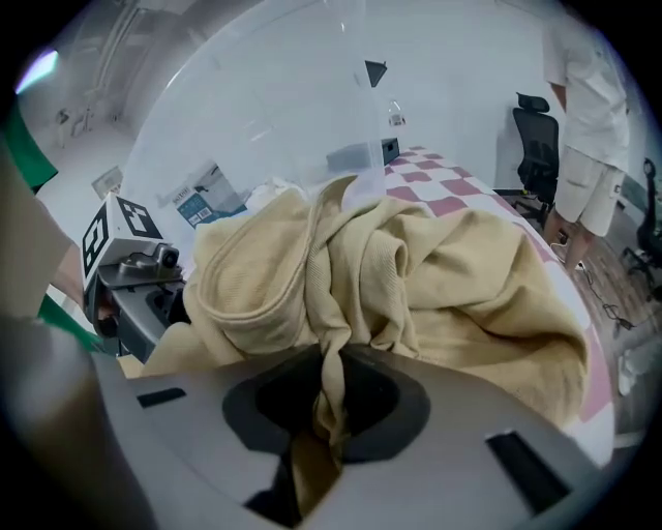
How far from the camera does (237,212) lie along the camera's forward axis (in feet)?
0.72

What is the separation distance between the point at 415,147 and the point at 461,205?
0.54 metres

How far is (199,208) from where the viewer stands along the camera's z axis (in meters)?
0.21

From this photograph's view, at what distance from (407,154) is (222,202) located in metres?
0.61

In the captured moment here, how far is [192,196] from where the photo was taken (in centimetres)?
19.5

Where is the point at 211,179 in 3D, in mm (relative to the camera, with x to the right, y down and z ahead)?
(-170, -127, 174)

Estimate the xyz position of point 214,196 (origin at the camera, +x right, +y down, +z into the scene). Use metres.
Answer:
(-0.178, -0.111, 0.196)

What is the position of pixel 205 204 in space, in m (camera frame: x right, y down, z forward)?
(-0.207, -0.106, 0.208)

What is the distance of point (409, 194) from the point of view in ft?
0.92

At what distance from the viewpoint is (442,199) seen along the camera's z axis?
0.765ft

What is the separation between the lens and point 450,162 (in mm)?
339

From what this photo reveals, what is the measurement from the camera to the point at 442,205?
0.22m

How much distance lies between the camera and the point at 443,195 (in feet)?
0.79

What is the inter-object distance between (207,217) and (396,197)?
1.185ft

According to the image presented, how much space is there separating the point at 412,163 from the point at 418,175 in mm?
122

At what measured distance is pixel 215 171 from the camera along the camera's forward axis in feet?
0.54
